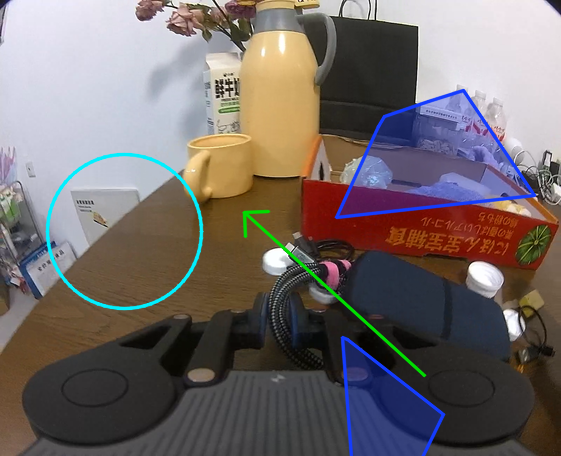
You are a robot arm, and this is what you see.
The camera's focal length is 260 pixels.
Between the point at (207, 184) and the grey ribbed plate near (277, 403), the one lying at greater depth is the point at (207, 184).
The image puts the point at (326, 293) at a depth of 188 mm.
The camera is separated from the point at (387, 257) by 177 mm.
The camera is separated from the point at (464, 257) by 233 mm.
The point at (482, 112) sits 473 mm from the camera.
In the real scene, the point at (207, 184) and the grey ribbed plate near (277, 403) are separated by 332 mm, point to point.
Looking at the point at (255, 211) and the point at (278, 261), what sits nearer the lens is the point at (278, 261).
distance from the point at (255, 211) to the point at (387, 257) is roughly 194 mm
